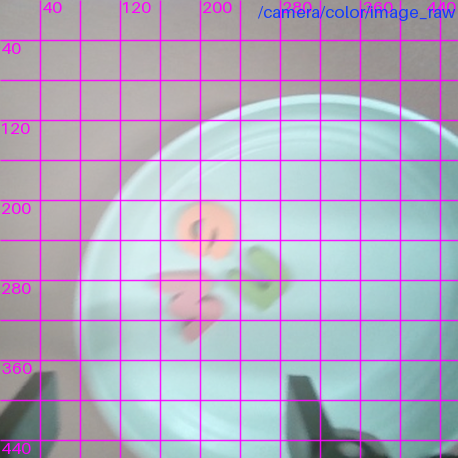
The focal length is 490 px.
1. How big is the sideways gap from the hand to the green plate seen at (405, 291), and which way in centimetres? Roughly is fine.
right 11
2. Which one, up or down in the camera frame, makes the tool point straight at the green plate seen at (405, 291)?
up
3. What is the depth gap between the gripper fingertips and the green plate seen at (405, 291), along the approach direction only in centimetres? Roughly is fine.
7
